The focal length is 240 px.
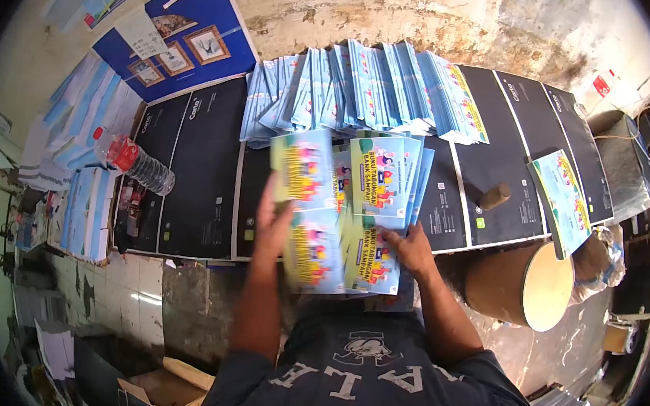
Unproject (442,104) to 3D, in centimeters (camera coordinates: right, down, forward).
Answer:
(30.3, -25.4, 52.1)

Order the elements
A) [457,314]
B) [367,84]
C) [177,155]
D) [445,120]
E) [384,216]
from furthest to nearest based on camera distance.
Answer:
1. [177,155]
2. [367,84]
3. [445,120]
4. [384,216]
5. [457,314]

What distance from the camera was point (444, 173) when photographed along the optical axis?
53.8 centimetres

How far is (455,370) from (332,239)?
1.014ft

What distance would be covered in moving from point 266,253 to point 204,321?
128.3cm

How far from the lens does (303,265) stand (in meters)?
0.41

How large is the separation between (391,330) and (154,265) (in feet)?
5.69

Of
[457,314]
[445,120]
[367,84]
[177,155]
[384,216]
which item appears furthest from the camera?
[177,155]

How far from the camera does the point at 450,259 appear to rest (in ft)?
3.79

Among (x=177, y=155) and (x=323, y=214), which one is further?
(x=177, y=155)

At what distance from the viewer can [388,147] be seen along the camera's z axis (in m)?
0.43

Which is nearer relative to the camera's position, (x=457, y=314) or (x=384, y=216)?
(x=457, y=314)

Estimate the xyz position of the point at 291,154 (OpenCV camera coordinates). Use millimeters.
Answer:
(-64, -92, 441)

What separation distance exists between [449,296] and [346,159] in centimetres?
35.6

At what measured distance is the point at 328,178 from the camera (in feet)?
1.41

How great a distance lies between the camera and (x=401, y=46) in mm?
584

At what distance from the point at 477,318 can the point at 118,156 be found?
1.71 metres

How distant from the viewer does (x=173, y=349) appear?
4.077 ft

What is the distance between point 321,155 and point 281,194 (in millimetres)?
104

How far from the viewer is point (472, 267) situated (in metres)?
1.06

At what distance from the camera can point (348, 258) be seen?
1.541 feet

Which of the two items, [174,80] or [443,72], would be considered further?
[174,80]

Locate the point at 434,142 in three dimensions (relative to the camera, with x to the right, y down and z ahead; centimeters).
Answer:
(29.0, -16.0, 56.4)
